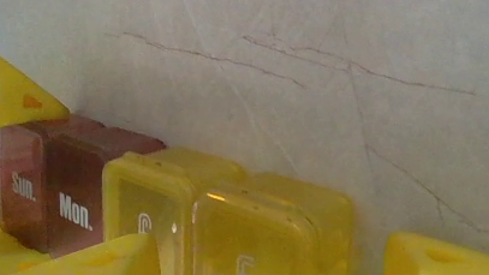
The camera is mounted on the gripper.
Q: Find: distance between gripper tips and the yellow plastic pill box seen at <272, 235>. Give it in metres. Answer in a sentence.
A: The Euclidean distance from the gripper fingertips to the yellow plastic pill box seen at <272, 235> is 0.008 m.
